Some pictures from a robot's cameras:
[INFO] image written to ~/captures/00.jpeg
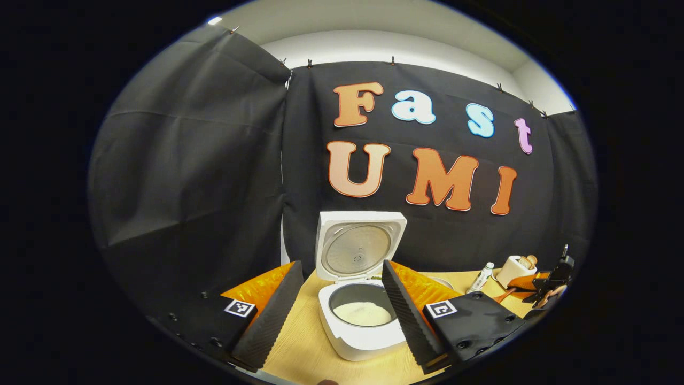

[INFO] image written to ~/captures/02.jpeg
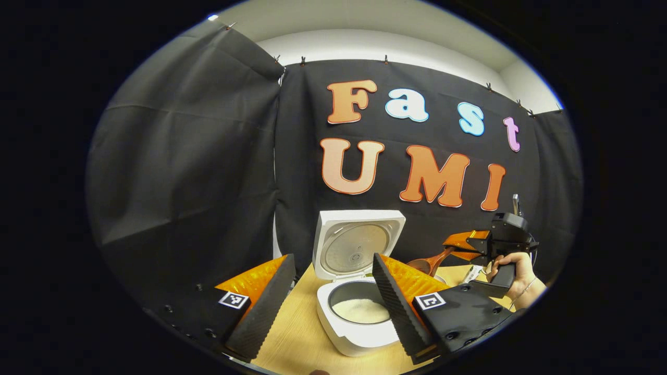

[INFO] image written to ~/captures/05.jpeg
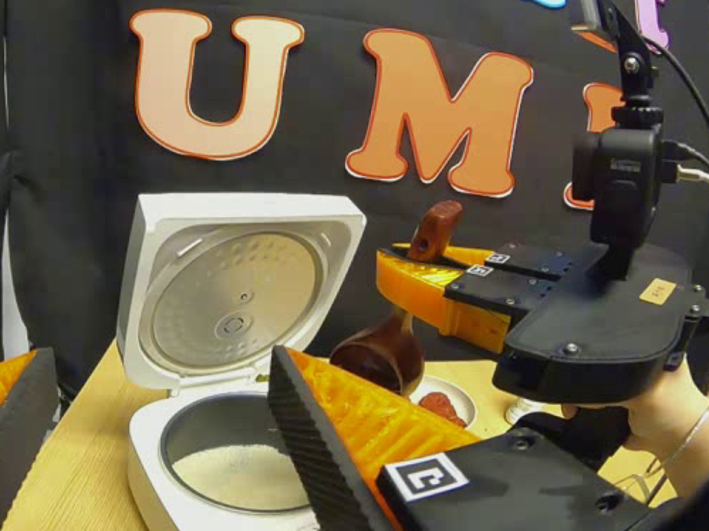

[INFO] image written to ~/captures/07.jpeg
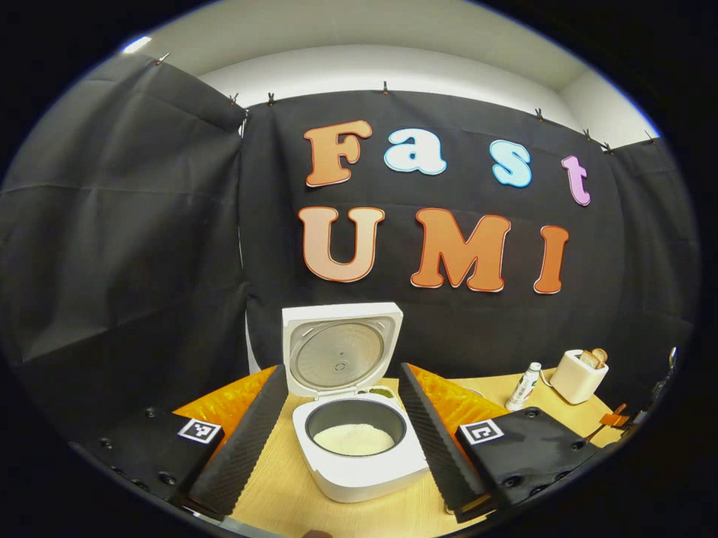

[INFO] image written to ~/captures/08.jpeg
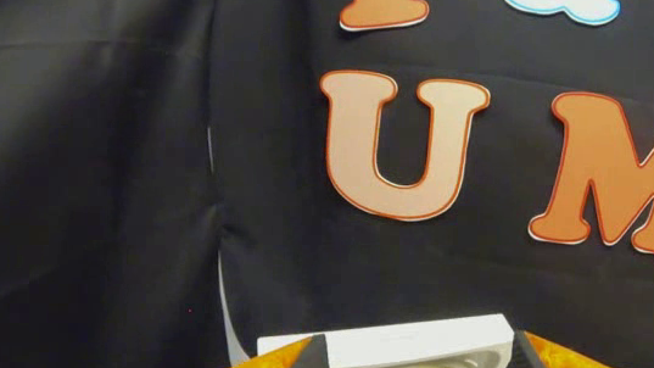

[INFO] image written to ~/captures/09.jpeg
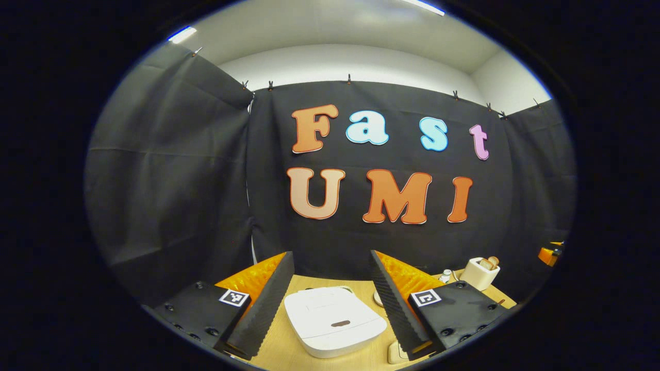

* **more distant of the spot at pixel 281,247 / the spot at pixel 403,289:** The spot at pixel 281,247.
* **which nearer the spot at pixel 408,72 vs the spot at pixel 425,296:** The spot at pixel 425,296.
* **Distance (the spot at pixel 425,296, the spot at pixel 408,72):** 1420 mm.
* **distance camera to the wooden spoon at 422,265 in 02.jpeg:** 246 mm.
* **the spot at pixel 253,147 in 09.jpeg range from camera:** 921 mm.
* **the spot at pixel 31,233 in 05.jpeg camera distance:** 752 mm.
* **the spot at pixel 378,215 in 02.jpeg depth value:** 340 mm.
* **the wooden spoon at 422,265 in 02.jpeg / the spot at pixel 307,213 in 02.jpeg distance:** 750 mm.
